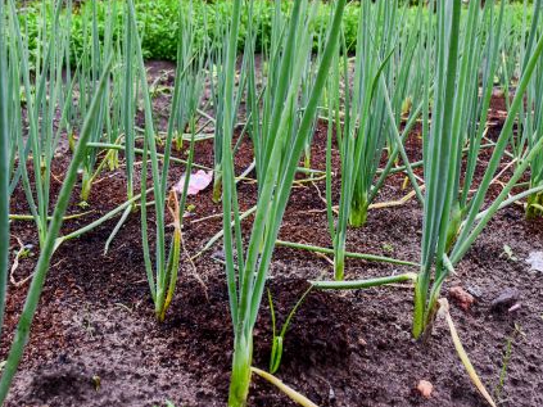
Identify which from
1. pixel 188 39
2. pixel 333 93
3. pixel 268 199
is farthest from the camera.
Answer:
pixel 188 39

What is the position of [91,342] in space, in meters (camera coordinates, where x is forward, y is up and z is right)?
(0.70, -0.16, -0.20)

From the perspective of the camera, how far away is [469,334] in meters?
0.76

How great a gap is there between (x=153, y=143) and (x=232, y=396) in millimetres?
279

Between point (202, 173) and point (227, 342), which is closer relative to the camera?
point (227, 342)

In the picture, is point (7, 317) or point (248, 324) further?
point (7, 317)

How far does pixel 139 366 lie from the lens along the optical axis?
0.67 meters

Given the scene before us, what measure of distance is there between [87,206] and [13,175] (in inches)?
5.4

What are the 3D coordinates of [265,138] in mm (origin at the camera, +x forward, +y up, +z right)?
(564, 62, -6)

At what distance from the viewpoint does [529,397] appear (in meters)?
0.69

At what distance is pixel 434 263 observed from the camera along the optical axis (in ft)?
2.16

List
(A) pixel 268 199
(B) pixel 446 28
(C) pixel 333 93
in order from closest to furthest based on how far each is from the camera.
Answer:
(A) pixel 268 199 → (B) pixel 446 28 → (C) pixel 333 93

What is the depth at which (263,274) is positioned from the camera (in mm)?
520

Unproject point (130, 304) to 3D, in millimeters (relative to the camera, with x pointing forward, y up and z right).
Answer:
(781, -127, -178)

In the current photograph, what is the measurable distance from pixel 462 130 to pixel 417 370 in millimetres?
275

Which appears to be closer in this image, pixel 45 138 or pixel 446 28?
pixel 446 28

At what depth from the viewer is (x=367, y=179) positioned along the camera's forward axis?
917mm

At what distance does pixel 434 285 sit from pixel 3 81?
0.49m

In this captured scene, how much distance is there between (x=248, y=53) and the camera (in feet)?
2.96

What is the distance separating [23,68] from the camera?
848mm

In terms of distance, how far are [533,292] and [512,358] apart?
6.5 inches

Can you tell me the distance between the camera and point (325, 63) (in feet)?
1.41

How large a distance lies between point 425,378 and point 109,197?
2.22 feet
